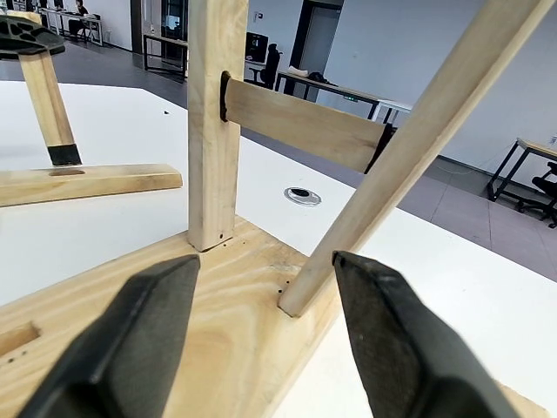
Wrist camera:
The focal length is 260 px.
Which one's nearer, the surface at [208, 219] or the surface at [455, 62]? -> The surface at [455, 62].
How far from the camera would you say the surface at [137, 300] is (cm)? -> About 6.3cm.
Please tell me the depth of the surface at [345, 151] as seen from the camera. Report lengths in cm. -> About 14.8cm.
